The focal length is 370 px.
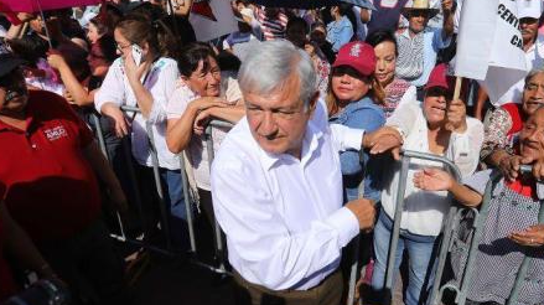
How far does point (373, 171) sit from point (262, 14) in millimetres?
4544

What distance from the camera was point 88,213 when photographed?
245 cm

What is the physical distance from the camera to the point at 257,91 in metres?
1.42

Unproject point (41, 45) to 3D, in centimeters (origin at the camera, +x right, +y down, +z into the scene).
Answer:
(-235, -111, 401)

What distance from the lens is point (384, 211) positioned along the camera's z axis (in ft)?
8.51

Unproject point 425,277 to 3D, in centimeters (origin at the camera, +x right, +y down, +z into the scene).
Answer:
(115, 92, 271)

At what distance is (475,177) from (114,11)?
18.8ft

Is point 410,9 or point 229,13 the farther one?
point 410,9

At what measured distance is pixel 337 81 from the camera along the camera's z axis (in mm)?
2551

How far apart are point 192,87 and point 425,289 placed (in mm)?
2283

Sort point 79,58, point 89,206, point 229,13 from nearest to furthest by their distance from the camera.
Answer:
point 89,206
point 229,13
point 79,58

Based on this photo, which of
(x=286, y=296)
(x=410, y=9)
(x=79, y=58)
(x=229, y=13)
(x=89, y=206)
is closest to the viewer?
(x=286, y=296)

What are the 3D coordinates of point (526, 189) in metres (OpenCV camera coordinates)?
(1.46, 0.21, 2.02)

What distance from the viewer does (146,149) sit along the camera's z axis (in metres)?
3.13

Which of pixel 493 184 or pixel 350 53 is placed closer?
pixel 493 184

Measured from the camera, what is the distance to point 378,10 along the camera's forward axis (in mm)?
5863

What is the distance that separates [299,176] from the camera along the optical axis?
168 cm

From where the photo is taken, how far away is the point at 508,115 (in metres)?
2.68

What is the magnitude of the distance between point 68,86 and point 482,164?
10.7ft

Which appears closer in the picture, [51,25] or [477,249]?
[477,249]

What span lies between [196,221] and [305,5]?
3.34 m

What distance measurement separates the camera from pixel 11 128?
2.11 meters

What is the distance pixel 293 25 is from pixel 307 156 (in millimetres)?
3642
